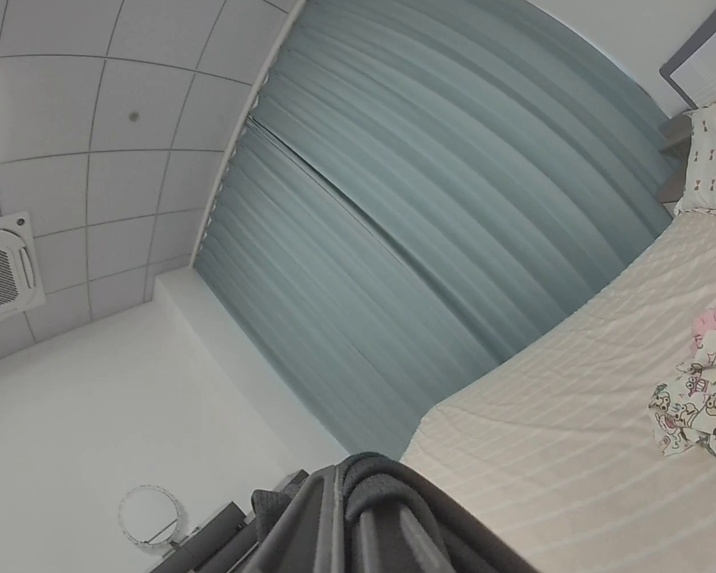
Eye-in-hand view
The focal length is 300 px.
> Point (211, 367) vs point (143, 476): how much deeper into the scene is the first? Round it. Say it as you would aloud.
eighty-one centimetres
> I'd like the distance from the camera to point (497, 115). Round it. Say it as you would aloud.
one hundred forty centimetres
> Depth of point (538, 481) from the viewer? Round it. Say it as you would aloud.
fifty-six centimetres
> Checking: how far is point (91, 407) from my camera right now? Round it. Say it as you would aloud.
one hundred eighty-four centimetres
> Point (170, 268) vs point (561, 116): is the first one nearer the camera?
no
> Report the point-to-point distance between point (211, 367) and point (497, 115). Round it. Say it as you would aloud.
two hundred ninety-four centimetres
